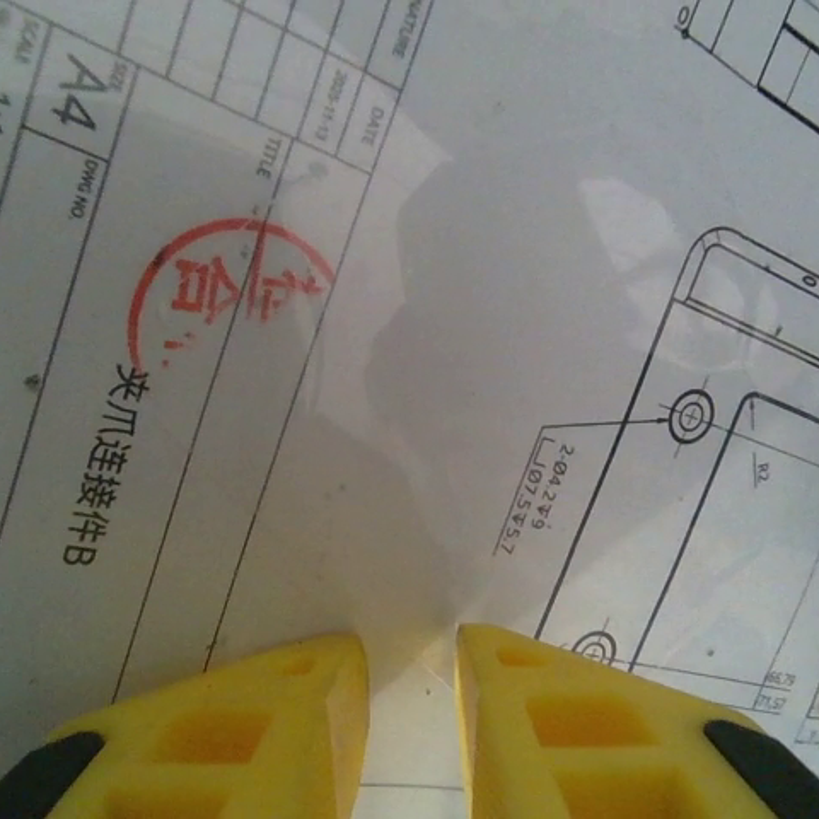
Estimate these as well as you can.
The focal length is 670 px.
Q: If this photo were rotated a quarter turn anticlockwise, which part would the round red stamp at (241, 268) end up in, bottom or top?
a: bottom
b: top
A: a
Q: Swinging the camera left or right would put the round red stamp at (241, 268) farther from the centre of view. Which is it?
a: left
b: right
A: b
